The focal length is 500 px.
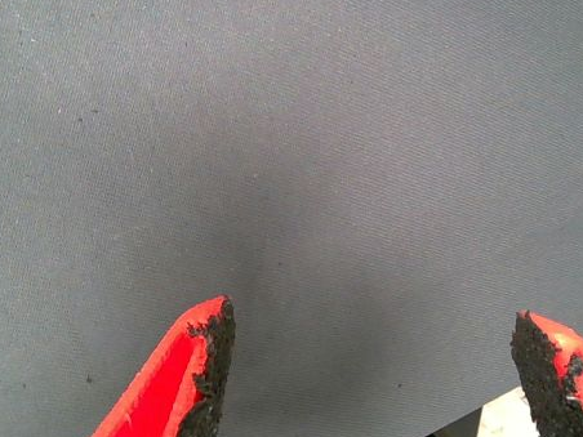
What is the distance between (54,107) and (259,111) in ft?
0.19

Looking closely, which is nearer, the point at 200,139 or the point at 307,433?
the point at 200,139

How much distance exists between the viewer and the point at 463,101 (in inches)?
7.00

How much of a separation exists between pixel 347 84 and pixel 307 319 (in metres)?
0.08

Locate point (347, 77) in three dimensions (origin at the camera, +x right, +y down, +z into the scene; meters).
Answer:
(0.019, -0.047, 0.166)

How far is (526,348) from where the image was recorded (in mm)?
90

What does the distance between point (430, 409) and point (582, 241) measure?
0.309 feet

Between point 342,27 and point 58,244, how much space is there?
0.364ft

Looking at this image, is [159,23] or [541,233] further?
[541,233]

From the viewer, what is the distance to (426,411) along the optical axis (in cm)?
19.6

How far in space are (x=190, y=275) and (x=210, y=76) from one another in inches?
2.48

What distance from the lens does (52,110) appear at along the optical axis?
14.6 cm

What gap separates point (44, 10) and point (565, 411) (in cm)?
15.6

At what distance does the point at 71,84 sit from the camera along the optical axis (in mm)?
146

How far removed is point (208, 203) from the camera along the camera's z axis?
16.2cm

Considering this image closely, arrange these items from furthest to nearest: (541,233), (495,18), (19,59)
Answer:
(541,233), (495,18), (19,59)

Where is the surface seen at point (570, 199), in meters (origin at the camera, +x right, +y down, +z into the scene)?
(0.114, -0.008, 0.197)

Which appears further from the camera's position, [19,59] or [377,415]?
[377,415]

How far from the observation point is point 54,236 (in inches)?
6.00

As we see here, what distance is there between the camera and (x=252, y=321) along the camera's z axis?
0.17m

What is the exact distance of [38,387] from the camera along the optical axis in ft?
0.52

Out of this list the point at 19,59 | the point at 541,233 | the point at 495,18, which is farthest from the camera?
the point at 541,233

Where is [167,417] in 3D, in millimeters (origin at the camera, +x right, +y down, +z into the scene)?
(-18, 29, 75)
